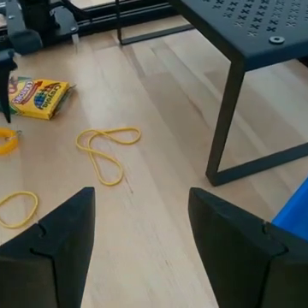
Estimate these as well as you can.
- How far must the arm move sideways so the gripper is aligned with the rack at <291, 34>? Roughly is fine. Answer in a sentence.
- In the left-right direction, the rack at <291, 34> is displaced from the claw by 4 inches to the right.
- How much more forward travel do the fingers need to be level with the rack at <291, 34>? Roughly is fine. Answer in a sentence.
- The axial distance from the jaws to the rack at <291, 34> is 4 inches.
